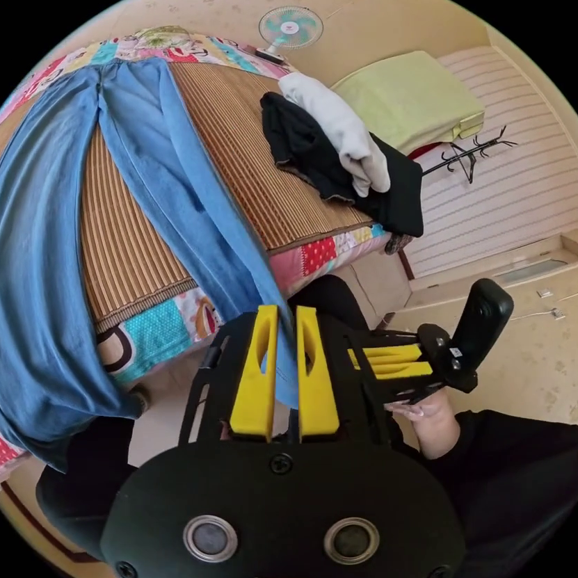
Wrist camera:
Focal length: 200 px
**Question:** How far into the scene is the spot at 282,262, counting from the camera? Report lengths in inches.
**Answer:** 11.1 in

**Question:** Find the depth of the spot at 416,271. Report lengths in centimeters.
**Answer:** 207.3 cm

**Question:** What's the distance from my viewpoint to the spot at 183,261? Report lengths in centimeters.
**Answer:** 18.5 cm

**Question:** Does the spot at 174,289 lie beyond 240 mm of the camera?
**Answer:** no

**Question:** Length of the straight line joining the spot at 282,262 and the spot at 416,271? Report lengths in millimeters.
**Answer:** 2367 mm

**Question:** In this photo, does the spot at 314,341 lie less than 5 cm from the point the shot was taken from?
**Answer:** no

